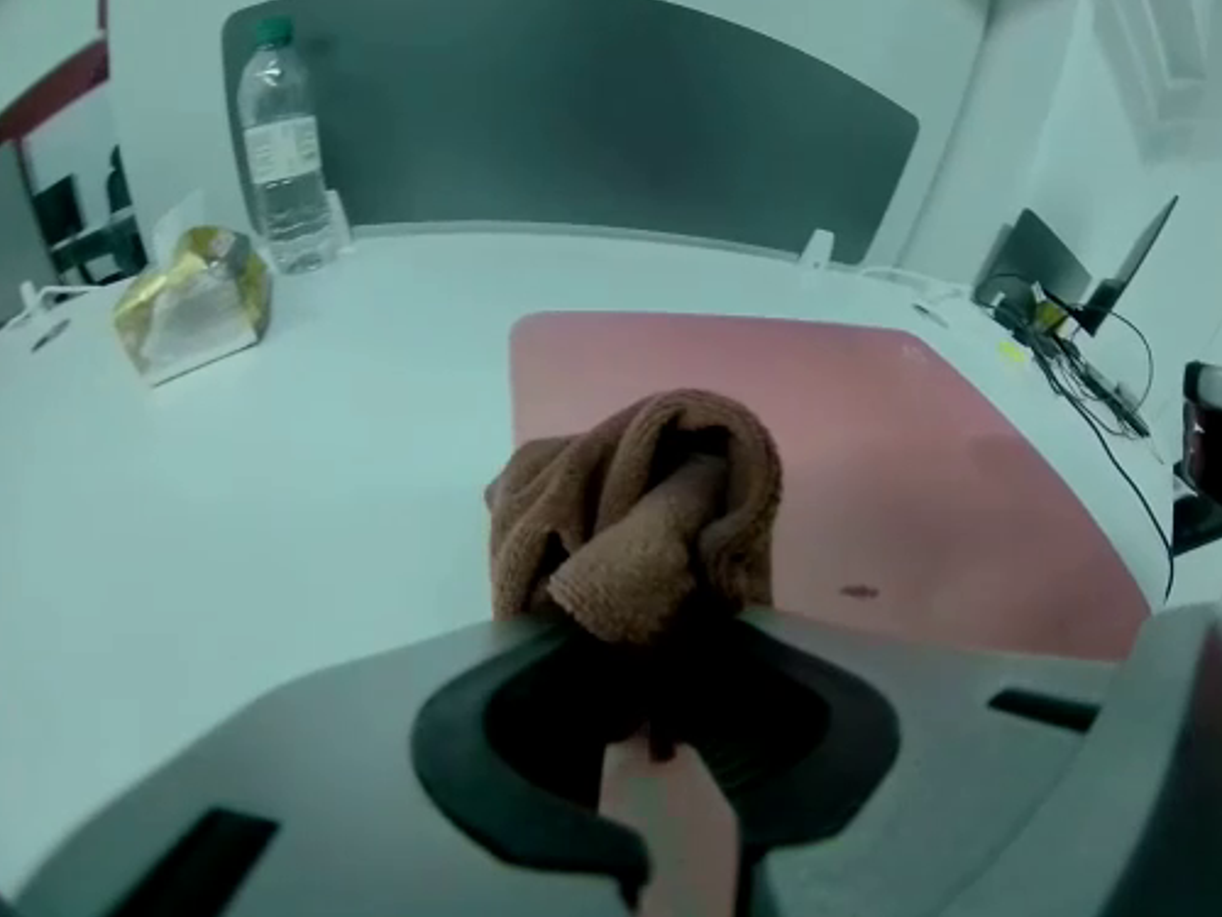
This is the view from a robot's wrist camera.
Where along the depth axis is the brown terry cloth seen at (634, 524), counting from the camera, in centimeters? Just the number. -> 8.3
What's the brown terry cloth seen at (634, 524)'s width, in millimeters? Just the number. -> 53
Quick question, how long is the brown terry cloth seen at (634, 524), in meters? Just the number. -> 0.076
